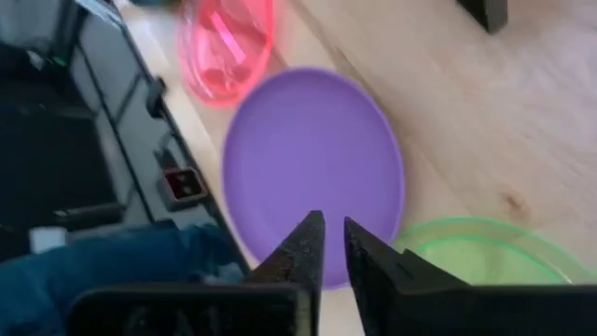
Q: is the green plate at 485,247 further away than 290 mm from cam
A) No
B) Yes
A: A)
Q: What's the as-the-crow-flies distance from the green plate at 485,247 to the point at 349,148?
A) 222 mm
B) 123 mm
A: B)
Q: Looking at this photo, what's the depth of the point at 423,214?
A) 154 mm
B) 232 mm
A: B)
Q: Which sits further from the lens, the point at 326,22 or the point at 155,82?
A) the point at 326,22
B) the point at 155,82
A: B)
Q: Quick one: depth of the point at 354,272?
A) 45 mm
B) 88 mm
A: B)
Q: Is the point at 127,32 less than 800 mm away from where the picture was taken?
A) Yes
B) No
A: A)
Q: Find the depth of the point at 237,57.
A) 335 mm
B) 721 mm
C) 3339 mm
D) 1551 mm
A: A)
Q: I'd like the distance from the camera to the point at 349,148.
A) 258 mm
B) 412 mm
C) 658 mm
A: A)
